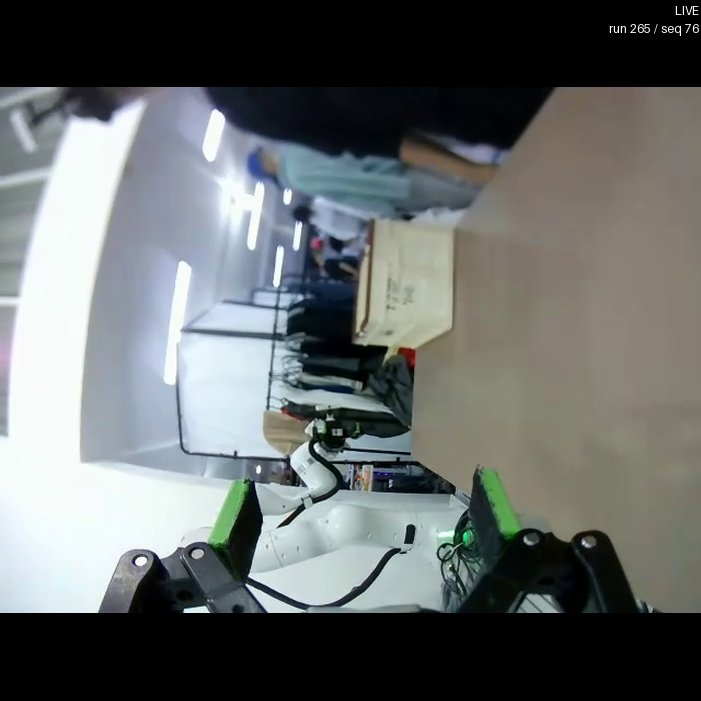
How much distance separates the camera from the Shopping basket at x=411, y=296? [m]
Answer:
0.89
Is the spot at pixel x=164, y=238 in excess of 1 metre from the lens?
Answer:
yes
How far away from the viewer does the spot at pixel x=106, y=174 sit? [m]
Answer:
1.99
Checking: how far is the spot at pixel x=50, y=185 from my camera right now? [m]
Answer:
1.97
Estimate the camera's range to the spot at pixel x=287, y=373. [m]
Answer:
1.93
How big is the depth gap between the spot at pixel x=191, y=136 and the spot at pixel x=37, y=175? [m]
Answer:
0.90
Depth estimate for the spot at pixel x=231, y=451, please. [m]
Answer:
2.18
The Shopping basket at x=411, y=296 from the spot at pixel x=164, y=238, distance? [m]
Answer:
2.37
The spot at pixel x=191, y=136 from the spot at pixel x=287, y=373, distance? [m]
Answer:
2.41
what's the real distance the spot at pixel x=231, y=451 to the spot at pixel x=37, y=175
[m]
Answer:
2.34
